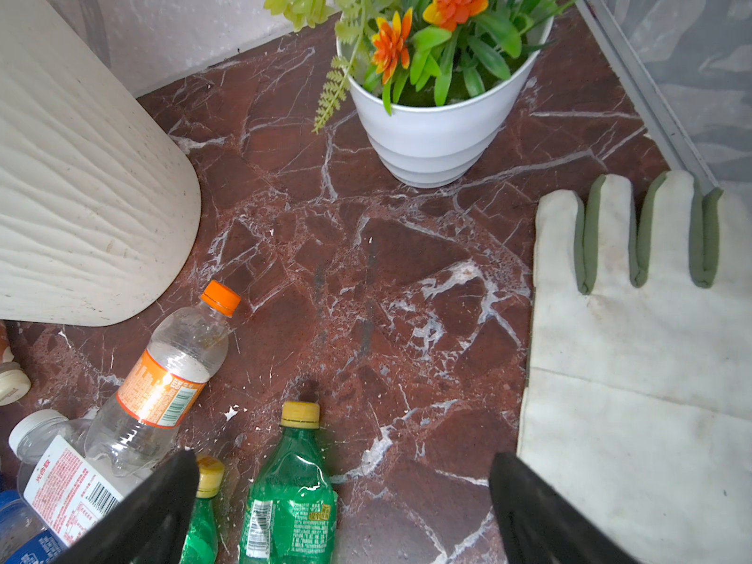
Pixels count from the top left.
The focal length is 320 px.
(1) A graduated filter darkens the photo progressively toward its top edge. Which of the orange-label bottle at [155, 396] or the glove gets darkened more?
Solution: the glove
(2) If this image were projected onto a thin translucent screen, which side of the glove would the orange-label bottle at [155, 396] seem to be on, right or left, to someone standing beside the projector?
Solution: left
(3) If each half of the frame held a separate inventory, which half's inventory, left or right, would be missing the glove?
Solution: left
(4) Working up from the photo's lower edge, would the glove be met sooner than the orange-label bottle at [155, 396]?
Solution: no
